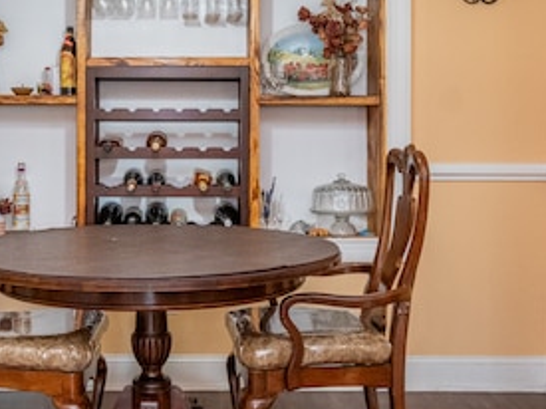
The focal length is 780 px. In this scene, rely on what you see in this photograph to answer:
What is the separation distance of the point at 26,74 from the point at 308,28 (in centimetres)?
127

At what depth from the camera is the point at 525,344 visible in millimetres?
3545

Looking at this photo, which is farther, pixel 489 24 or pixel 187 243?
pixel 489 24

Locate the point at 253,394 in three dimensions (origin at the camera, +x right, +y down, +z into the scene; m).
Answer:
(-0.06, 0.52, 2.23)

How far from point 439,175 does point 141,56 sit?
1373 mm

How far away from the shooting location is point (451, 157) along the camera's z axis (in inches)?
135

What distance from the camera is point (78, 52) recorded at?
3.14 meters

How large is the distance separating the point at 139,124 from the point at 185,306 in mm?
1644

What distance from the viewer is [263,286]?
6.81 ft

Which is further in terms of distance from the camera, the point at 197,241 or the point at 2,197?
the point at 2,197

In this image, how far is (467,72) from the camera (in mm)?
3395

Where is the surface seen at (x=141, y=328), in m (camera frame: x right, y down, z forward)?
(-0.39, 0.36, 2.31)

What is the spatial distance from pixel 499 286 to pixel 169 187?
1454 millimetres

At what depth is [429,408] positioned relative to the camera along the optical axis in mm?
3287

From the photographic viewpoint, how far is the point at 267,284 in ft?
6.83

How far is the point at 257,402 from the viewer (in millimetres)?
2209

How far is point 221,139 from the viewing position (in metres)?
3.51

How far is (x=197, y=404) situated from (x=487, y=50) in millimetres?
1877

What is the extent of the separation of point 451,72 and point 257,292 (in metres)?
1.72

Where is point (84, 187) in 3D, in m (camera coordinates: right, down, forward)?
(-0.78, -0.07, 3.17)

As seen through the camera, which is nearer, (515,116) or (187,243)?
(187,243)
